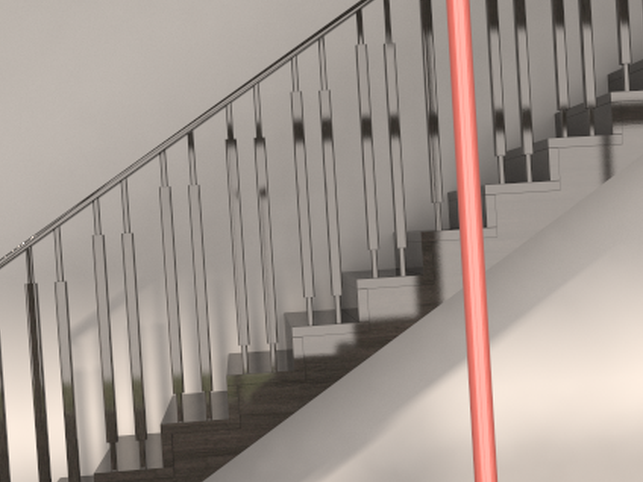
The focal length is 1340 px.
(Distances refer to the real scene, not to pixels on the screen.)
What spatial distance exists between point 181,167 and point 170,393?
1.07 m

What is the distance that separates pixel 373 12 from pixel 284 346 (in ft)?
5.43

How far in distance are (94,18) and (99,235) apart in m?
1.42

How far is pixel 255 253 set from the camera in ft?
21.1

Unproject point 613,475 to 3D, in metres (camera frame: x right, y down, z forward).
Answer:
(1.44, 1.16, 6.54)

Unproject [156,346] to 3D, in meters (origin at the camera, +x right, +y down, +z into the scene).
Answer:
(-0.78, 0.50, 6.41)

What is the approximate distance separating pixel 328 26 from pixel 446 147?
4.12 feet

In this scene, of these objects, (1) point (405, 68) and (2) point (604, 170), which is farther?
(1) point (405, 68)

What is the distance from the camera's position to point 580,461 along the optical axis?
653 cm

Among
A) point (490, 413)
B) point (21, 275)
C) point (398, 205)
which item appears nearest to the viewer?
point (490, 413)

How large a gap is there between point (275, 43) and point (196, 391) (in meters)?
1.70

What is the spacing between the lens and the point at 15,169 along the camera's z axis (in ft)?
20.9

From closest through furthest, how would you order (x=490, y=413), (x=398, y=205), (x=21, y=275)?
(x=490, y=413) → (x=398, y=205) → (x=21, y=275)

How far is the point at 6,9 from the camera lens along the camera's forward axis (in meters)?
6.36

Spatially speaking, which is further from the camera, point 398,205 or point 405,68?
point 405,68

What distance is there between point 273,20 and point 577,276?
1919mm

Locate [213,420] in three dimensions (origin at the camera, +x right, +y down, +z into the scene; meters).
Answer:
(-0.44, 0.72, 5.43)

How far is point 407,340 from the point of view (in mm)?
6481

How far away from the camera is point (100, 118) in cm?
639

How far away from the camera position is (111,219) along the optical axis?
639cm

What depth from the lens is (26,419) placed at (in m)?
6.38

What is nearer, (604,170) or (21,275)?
(604,170)

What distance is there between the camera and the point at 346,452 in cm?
647
